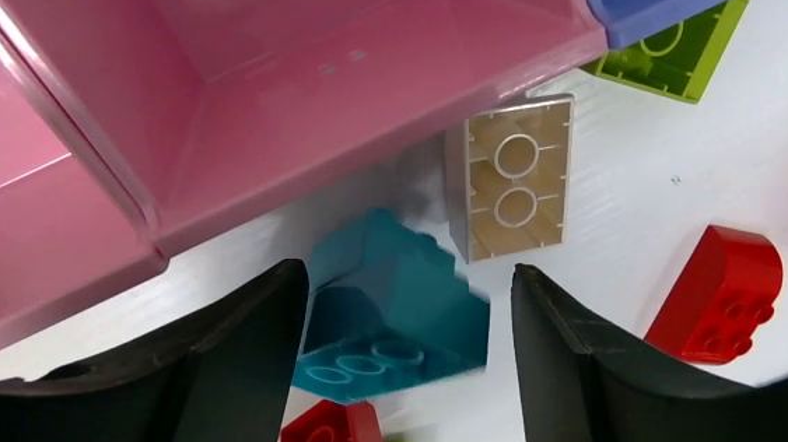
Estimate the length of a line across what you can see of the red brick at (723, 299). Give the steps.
True size ≈ 3.6 cm
Opposite edges: (680, 275), (763, 322)
Size in the image = √((763 − 680)² + (322 − 275)²) = 95 px
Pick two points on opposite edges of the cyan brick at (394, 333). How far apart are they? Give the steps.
True size ≈ 4.5 cm
Opposite edges: (385, 394), (410, 228)
Size in the image = √((410 − 385)² + (394 − 228)²) = 168 px
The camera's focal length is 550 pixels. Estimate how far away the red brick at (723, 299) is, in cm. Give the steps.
Distance = focal length × true size ÷ size in the image = 550 × 3.6 ÷ 95 = 20.8 cm
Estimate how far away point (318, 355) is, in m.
0.14
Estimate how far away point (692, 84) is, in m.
0.15
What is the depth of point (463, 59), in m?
0.09
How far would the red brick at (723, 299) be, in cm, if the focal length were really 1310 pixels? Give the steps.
Distance = focal length × true size ÷ size in the image = 1310 × 3.6 ÷ 95 = 49.6 cm
